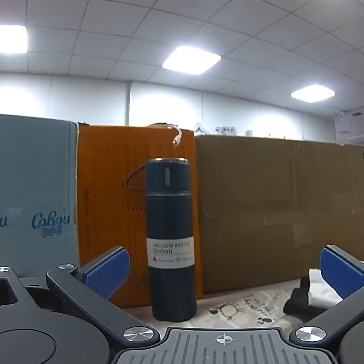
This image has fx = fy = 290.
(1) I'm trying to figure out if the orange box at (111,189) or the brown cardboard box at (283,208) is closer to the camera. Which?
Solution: orange box
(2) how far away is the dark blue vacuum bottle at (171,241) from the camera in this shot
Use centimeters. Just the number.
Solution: 38.0
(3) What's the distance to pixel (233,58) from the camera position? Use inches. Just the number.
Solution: 135.6
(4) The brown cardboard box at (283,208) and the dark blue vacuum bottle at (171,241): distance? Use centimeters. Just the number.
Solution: 25.2
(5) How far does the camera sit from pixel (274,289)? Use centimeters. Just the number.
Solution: 47.6
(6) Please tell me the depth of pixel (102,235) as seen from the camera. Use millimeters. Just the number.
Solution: 421
